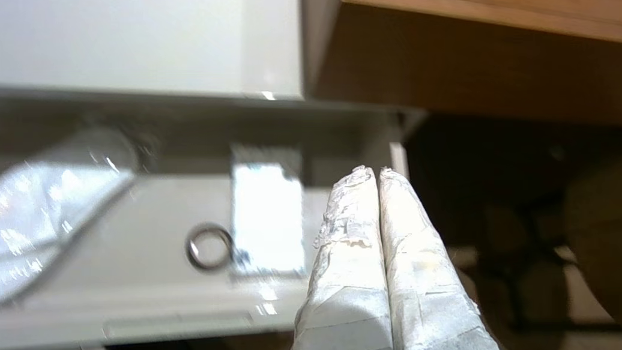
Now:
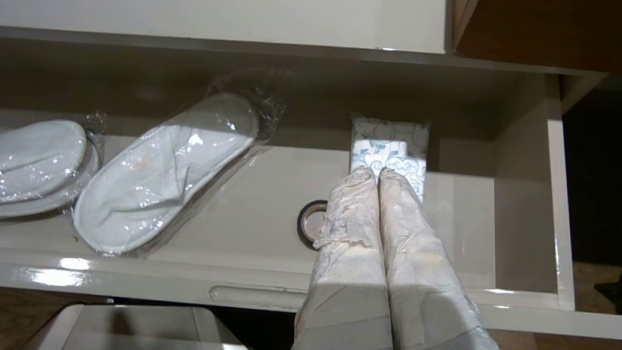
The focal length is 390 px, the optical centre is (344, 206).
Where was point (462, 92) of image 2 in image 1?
[326, 118]
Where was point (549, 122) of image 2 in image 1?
[391, 144]
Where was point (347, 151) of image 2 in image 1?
[228, 176]
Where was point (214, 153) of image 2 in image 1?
[91, 190]
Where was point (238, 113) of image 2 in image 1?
[113, 148]
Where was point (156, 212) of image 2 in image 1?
[30, 257]
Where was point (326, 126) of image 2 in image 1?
[206, 154]
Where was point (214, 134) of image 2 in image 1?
[89, 169]
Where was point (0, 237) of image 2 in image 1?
out of view
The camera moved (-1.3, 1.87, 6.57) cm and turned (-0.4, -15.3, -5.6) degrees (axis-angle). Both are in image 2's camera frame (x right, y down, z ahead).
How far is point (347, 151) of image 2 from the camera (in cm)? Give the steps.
In image 1: (228, 176)
Lens distortion: small
With the camera's turn undone = (228, 176) rotated by (0.4, 15.3, 5.6) degrees = (339, 169)
Disparity in y = 169 - 151 = 18 px
Pixels from centre = 169 - 206 = -37 px
Depth = (focal length × move down - pixels from centre × move ahead) / disparity = (390 × 1.87 - (-37) × 6.57) / 18 = (729.3 - (-243.09)) / 18 = 972.39 / 18 = 54.0 cm
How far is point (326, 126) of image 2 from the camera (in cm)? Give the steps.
In image 1: (206, 154)
Lens distortion: small
With the camera's turn undone = (206, 154) rotated by (0.4, 15.3, 5.6) degrees = (321, 146)
Disparity in y = 146 - 126 = 20 px
Pixels from centre = 146 - 206 = -60 px
Depth = (focal length × move down - pixels from centre × move ahead) / disparity = (390 × 1.87 - (-60) × 6.57) / 20 = (729.3 - (-394.2)) / 20 = 1123.5 / 20 = 56.2 cm
